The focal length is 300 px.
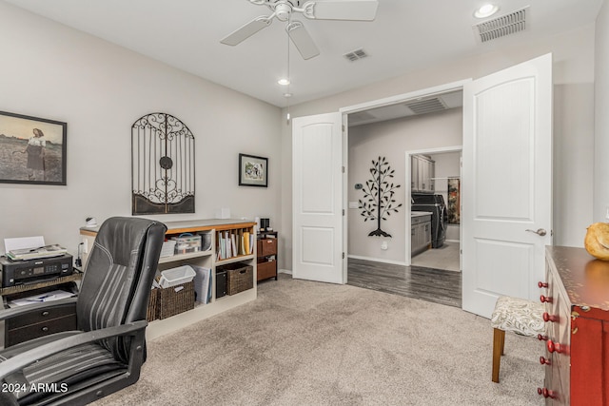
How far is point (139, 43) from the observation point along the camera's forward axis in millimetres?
2879

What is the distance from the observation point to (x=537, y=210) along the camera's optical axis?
2510 mm

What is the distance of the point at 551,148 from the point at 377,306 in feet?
6.98

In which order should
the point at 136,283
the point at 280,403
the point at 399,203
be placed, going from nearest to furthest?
the point at 136,283
the point at 280,403
the point at 399,203

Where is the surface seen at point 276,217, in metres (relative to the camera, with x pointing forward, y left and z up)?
(4.83, 0.46, -0.23)

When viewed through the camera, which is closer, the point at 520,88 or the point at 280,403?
the point at 280,403

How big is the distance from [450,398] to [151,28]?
3.58m

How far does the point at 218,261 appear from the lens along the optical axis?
10.1ft

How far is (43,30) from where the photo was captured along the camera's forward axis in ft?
8.05

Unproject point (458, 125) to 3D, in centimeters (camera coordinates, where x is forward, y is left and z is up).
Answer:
(480, -248, 126)

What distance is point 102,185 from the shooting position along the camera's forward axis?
282cm

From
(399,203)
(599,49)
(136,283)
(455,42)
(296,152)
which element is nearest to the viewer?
(136,283)

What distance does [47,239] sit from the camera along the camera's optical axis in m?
2.47

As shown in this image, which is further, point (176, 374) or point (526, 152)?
point (526, 152)

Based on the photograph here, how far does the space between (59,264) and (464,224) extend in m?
3.58

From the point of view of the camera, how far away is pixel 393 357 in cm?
217

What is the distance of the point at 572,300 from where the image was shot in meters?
0.74

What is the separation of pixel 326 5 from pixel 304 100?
275cm

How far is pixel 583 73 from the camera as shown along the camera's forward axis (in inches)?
102

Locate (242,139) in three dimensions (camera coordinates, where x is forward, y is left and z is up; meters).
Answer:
(4.23, 0.89, 0.91)

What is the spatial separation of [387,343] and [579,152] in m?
2.34

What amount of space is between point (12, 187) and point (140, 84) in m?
1.48

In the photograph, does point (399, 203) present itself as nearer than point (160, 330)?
No
